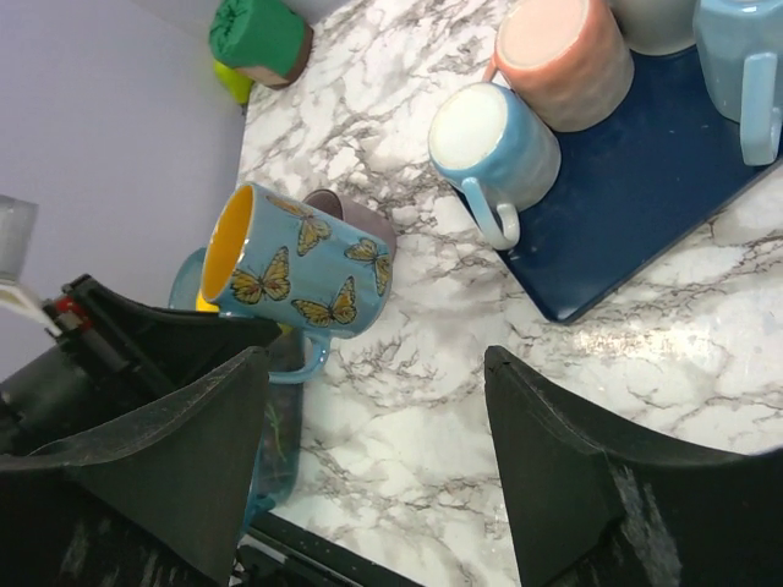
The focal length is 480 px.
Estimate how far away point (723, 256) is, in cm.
33.0
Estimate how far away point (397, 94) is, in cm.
58.1
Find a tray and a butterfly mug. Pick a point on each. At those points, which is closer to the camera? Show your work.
Tray: at (653, 170), depth: about 36.8 cm
Butterfly mug: at (286, 263), depth: about 30.0 cm
Compare the depths: 30.0 < 36.8
Answer: butterfly mug
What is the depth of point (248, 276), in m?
0.292
